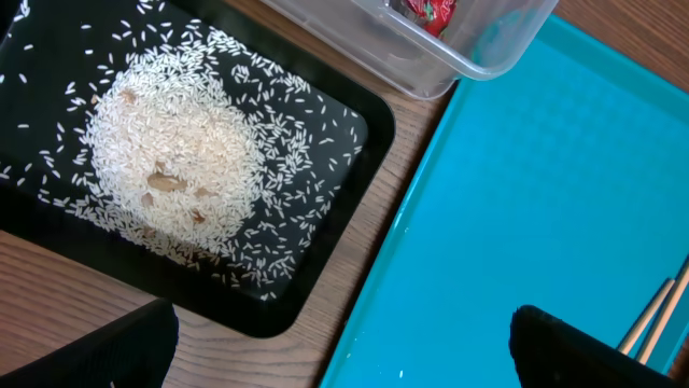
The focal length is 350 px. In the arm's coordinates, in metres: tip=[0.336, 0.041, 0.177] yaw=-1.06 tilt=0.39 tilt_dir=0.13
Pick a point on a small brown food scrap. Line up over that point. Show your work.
Small brown food scrap: pixel (164, 182)
Spot straight below the gripper: (309, 215)
Gap right in the picture ≈ -0.105 m
Gap up in the picture ≈ 0.026 m
Picture right, in the arm's axes = (cos(yaw), sin(yaw)) = (cos(-1.06), sin(-1.06)) = (0.489, -0.872)
Picture up, in the arm's axes = (-sin(yaw), cos(yaw)) = (0.872, 0.489)
Move = gap right × picture right + gap up × picture up = -0.105 × (0.489, -0.872) + 0.026 × (0.872, 0.489) = (-0.029, 0.104) m
New position = tip + move = (0.336, 0.041) + (-0.029, 0.104) = (0.307, 0.145) m
Distance to move = √((-0.029)² + 0.104²) = 0.108 m
Lined up to begin with (within 0.02 m)? 0.108 ≥ 0.02, so no
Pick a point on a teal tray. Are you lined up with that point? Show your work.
Teal tray: pixel (542, 222)
Spot straight below the gripper: (309, 215)
Gap right in the picture ≈ 0.200 m
Gap up in the picture ≈ -0.008 m
Picture right, in the arm's axes = (cos(yaw), sin(yaw)) = (cos(-1.06), sin(-1.06)) = (0.489, -0.872)
Picture up, in the arm's axes = (-sin(yaw), cos(yaw)) = (0.872, 0.489)
Move = gap right × picture right + gap up × picture up = 0.200 × (0.489, -0.872) + (-0.008) × (0.872, 0.489) = (0.091, -0.178) m
New position = tip + move = (0.336, 0.041) + (0.091, -0.178) = (0.427, -0.137) m
Distance to move = √(0.091² + (-0.178)²) = 0.200 m
Lined up (within 0.02 m)? 0.200 ≥ 0.02, so no
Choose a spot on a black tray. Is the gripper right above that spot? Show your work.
Black tray: pixel (37, 221)
Spot straight below the gripper: (309, 215)
Gap right in the picture ≈ -0.186 m
Gap up in the picture ≈ -0.001 m
Picture right, in the arm's axes = (cos(yaw), sin(yaw)) = (cos(-1.06), sin(-1.06)) = (0.489, -0.872)
Picture up, in the arm's axes = (-sin(yaw), cos(yaw)) = (0.872, 0.489)
Move = gap right × picture right + gap up × picture up = -0.186 × (0.489, -0.872) + (-0.001) × (0.872, 0.489) = (-0.092, 0.162) m
New position = tip + move = (0.336, 0.041) + (-0.092, 0.162) = (0.244, 0.203) m
Distance to move = √((-0.092)² + 0.162²) = 0.186 m
Lined up (within 0.02 m)? 0.186 ≥ 0.02, so no
